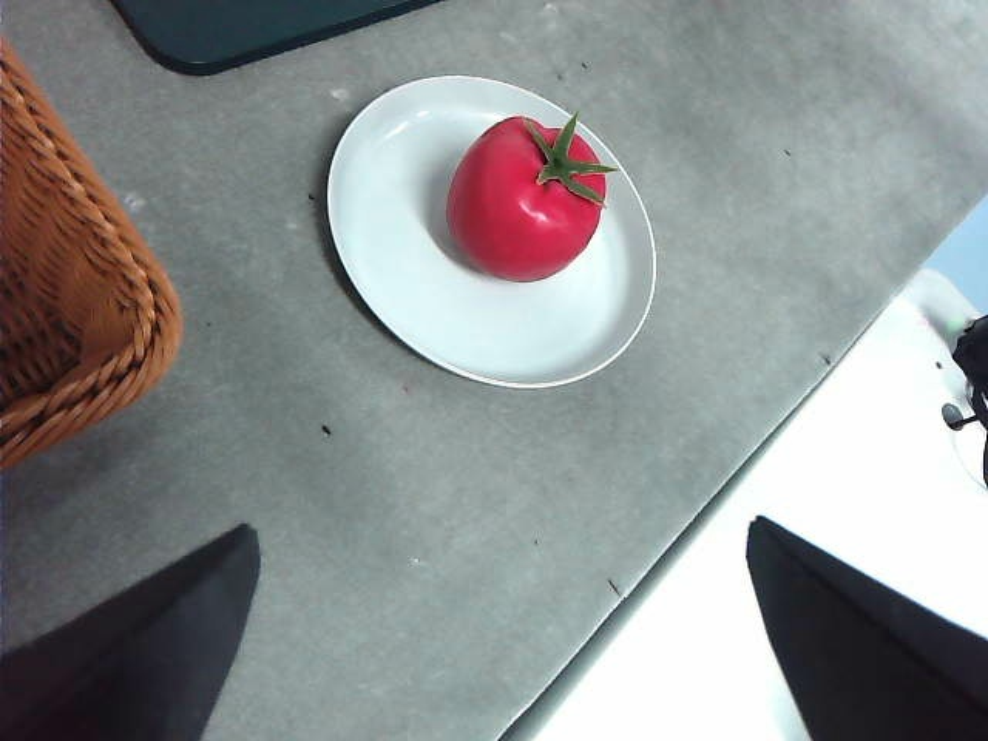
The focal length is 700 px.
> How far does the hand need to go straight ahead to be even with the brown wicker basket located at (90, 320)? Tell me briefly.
Approximately 15.6 cm.
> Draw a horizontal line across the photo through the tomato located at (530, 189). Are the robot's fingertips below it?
Yep.
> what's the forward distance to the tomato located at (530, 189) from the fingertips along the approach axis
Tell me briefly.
23.5 cm in the pointing direction.
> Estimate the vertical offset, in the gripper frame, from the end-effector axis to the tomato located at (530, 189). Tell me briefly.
3.6 cm up relative to the gripper axis.
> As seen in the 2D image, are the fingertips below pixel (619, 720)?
Nope.
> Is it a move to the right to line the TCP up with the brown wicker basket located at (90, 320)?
nope
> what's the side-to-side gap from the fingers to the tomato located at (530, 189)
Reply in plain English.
1.1 cm to the right to line up with the tomato located at (530, 189).
